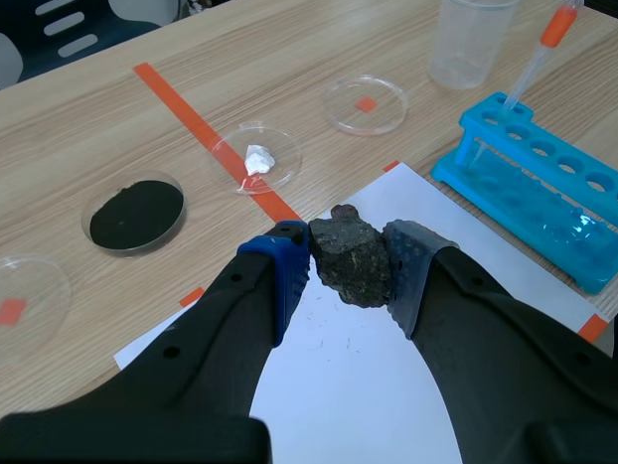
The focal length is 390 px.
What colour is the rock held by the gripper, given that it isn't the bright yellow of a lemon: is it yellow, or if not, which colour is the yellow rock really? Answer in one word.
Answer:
Grey
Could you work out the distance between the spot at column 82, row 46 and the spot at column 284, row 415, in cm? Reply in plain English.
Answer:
The vector from the spot at column 82, row 46 to the spot at column 284, row 415 has a length of 112.5cm.
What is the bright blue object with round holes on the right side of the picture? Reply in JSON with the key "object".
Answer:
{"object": "test tube rack"}
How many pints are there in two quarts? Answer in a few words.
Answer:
Four pints
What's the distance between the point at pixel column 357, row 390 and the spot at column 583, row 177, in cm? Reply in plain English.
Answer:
The estimated distance from the spot at column 583, row 177 to the point at pixel column 357, row 390 is 21.1cm.
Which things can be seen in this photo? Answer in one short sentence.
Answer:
There is a gripper holding a dark rock, some round clear dishes, a blue rack, a pipette, a plastic cup, white paper and orange tape on a wooden table, with a dark chair behind.
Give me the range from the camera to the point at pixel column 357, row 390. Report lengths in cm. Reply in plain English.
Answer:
From where the picture was taken, the point at pixel column 357, row 390 is about 25.4cm away.
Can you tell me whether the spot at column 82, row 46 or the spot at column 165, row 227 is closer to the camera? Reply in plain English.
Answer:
Of the two, the spot at column 82, row 46 and the spot at column 165, row 227, the one nearest the camera is the spot at column 165, row 227.
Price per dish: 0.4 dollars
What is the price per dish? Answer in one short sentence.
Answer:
Each dish costs 0.4 dollars.
